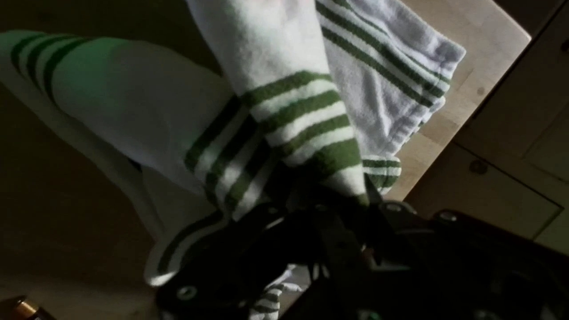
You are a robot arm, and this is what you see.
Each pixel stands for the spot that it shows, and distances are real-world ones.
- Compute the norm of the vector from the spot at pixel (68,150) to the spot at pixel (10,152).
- Roughly 4.1 cm in a straight line.
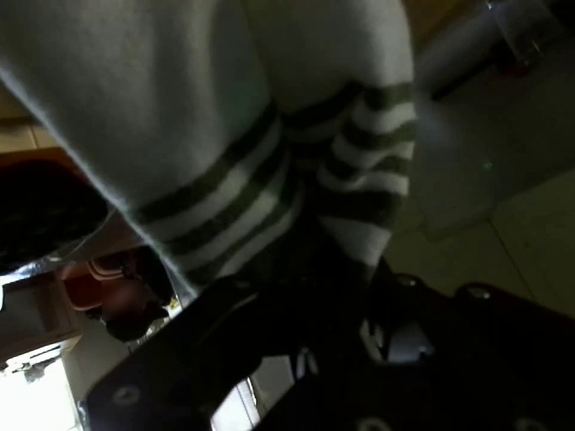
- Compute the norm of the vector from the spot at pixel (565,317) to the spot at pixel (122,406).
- Roughly 10.6 cm in a straight line.
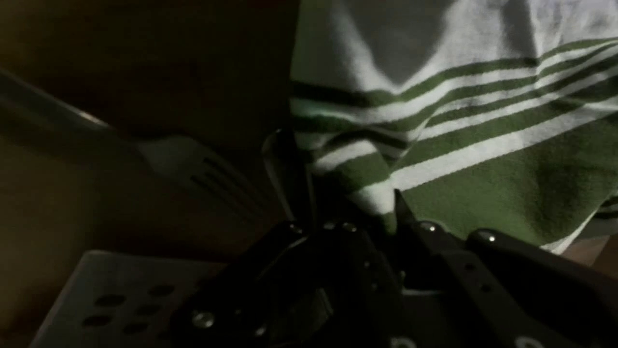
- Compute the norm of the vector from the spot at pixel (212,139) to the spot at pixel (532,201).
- Roughly 20.9 cm in a straight line.
